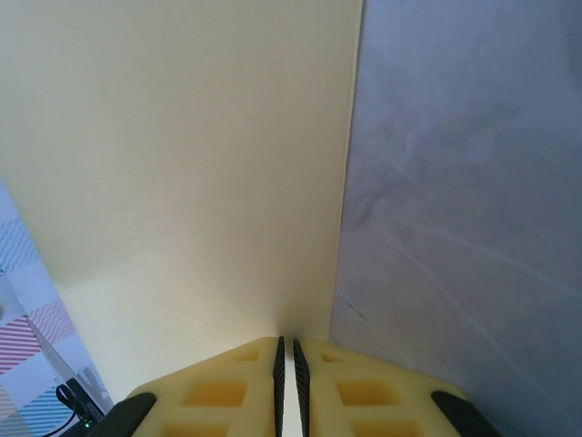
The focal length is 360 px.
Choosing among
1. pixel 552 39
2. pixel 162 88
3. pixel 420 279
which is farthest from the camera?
pixel 162 88

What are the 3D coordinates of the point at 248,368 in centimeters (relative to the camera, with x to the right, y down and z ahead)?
(-0.8, 3.0, 7.2)

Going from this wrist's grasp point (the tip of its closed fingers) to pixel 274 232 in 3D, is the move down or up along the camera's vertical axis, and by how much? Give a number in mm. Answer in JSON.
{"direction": "up", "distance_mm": 32}

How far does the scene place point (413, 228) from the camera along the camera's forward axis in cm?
5.7

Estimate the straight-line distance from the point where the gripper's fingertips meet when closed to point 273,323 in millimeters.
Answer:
9

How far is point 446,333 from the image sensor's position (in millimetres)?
61

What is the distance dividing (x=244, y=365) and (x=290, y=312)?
0.020 meters

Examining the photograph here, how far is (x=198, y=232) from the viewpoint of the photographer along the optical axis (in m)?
0.099

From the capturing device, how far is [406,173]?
0.179 feet

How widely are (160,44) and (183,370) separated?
6.8 cm

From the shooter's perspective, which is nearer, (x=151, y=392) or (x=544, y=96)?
(x=544, y=96)

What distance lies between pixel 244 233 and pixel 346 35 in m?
0.050

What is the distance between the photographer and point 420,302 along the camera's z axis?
2.45 inches

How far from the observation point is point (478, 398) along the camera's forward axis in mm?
62

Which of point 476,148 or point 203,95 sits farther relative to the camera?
point 203,95

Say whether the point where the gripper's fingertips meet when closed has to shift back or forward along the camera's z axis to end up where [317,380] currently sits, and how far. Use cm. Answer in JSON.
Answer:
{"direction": "back", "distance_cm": 2.6}

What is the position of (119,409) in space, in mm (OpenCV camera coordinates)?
(-28, 31, 59)

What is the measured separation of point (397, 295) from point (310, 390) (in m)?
0.023

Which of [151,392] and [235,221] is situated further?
[235,221]

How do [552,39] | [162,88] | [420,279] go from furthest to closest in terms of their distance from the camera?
[162,88] > [420,279] > [552,39]

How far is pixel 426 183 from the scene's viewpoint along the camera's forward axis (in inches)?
2.09

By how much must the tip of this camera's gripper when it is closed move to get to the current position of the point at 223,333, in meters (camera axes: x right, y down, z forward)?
(-0.022, 0.002, 0.023)

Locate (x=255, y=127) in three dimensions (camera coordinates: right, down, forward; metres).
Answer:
(-0.006, -0.018, 0.069)

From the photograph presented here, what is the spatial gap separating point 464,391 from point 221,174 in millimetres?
65

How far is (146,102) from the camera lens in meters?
0.088

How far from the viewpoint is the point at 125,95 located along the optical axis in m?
0.093
